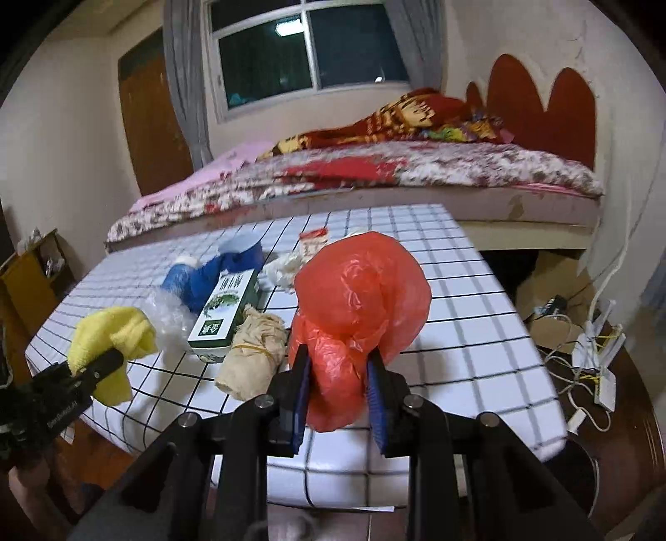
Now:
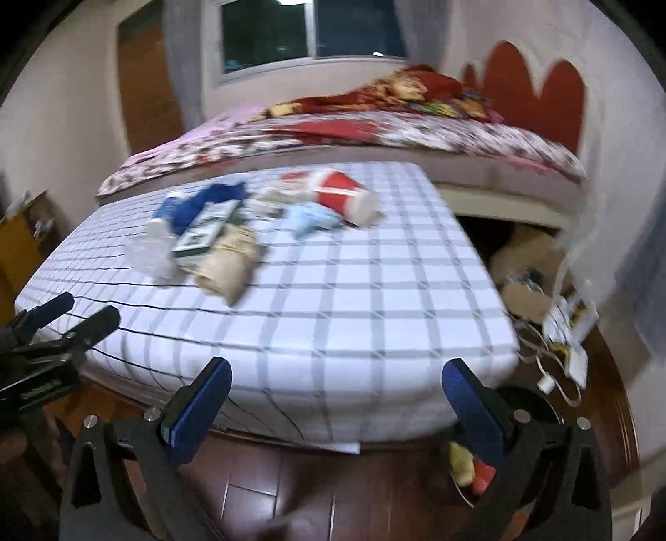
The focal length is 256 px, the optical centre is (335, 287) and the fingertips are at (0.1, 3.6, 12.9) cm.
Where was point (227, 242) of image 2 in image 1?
[248, 337]
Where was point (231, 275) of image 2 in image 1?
[258, 385]
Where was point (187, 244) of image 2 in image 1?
[202, 333]
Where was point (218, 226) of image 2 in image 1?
[235, 308]
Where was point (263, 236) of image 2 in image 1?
[288, 317]
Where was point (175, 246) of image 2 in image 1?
[189, 334]
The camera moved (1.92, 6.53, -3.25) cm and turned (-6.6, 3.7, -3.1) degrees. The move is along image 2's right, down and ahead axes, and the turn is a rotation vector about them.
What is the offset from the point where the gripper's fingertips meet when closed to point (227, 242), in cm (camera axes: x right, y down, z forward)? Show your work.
Match in image 1: (248, 337)
Lens distortion: too large to triangulate
Depth ≈ 25.8 cm
Right of the camera ≈ -11.8 cm
Down from the camera ≈ -4.8 cm
From the fingertips = (right, down, depth) − fingertips = (-11.8, -4.8, 25.8) − (0.1, 3.6, 12.9) = (-11.9, -8.4, 12.9) cm
Is that point where the fingertips would close? no
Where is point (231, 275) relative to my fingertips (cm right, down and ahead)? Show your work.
Match in image 1: (258, 385)
Lens distortion: too large to triangulate
Depth ≈ 23.1 cm
Right of the camera ≈ -9.9 cm
Down from the camera ≈ -1.1 cm
From the fingertips = (right, down, depth) − fingertips = (-9.9, -1.1, 23.1) − (0.1, 3.6, 12.9) = (-10.0, -4.7, 10.2) cm
Is that point where the fingertips would close? no
